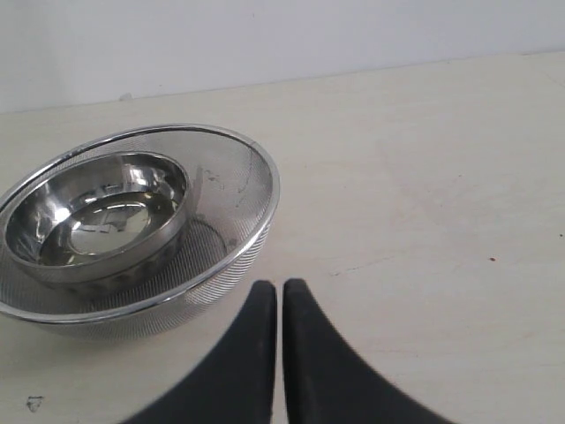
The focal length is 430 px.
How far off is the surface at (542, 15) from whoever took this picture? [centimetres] 64.6
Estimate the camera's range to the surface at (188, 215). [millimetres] 345
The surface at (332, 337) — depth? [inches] 3.4
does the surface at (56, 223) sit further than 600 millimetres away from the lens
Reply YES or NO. NO
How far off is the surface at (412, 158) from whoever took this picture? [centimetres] 46.9
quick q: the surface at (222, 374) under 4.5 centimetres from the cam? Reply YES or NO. NO
